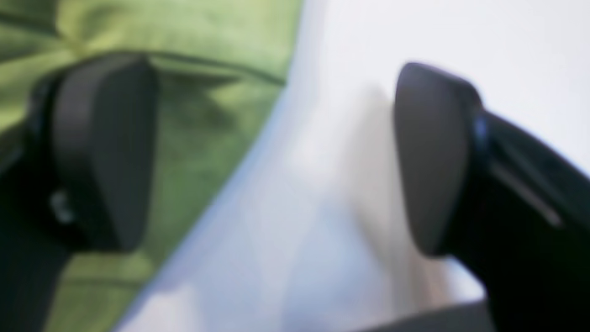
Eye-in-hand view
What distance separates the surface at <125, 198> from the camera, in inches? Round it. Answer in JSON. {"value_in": 3}
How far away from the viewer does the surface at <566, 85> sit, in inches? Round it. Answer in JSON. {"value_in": 5}
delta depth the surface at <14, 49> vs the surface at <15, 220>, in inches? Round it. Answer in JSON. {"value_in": 2}
